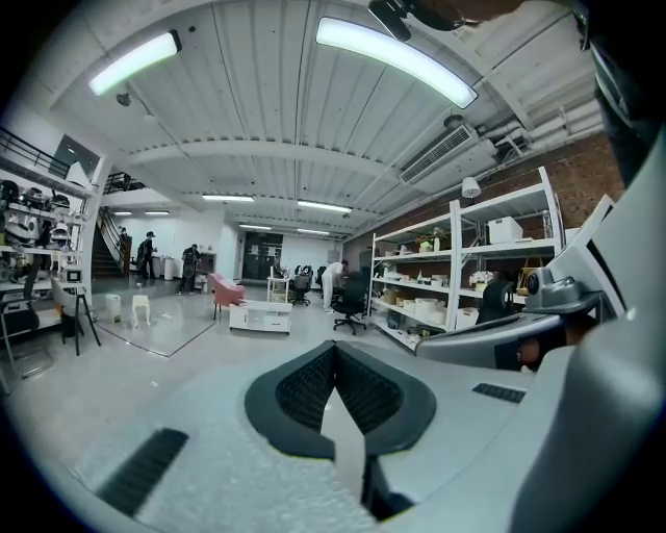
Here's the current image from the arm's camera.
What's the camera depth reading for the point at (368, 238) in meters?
about 5.3 meters

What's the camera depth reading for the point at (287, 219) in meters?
about 5.7 meters

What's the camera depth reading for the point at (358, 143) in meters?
about 1.9 meters

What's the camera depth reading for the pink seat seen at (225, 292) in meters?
about 2.6 meters

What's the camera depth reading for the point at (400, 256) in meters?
about 2.4 meters

